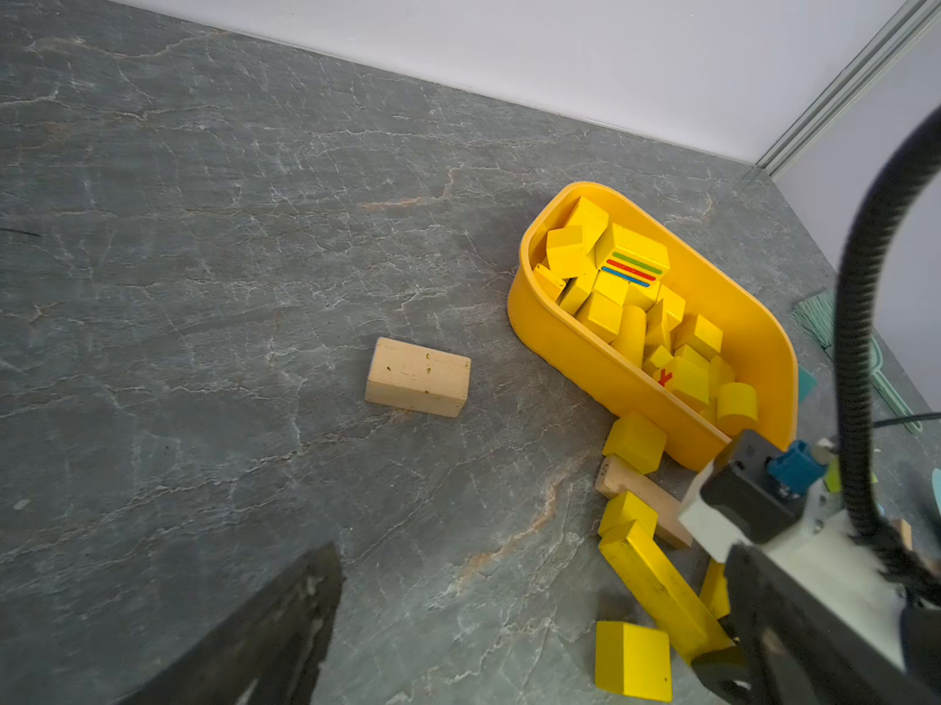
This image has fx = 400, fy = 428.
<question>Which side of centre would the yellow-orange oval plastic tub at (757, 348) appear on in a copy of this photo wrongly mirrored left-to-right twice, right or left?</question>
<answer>right</answer>
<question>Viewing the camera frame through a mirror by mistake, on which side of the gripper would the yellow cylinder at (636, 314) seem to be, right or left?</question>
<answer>left</answer>
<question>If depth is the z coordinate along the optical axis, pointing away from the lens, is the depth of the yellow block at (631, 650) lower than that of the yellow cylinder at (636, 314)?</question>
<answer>yes</answer>
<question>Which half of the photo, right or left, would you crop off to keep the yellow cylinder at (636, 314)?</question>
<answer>left</answer>
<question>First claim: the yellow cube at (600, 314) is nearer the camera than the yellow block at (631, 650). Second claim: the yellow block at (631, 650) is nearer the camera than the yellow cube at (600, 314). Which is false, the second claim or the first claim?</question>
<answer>the first claim</answer>
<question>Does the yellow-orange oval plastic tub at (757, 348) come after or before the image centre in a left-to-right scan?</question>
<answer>after</answer>
